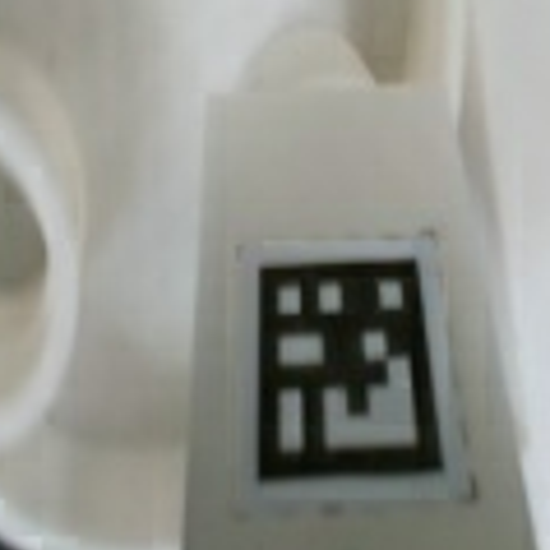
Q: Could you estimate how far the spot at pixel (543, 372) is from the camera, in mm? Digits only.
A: 140
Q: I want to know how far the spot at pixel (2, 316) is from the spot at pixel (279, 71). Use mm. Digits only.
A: 57
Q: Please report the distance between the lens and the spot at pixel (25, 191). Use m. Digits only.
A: 0.135
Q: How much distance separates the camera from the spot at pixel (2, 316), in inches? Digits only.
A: 5.4
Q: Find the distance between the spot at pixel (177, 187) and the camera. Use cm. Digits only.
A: 14.2
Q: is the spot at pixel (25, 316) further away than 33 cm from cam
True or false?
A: false
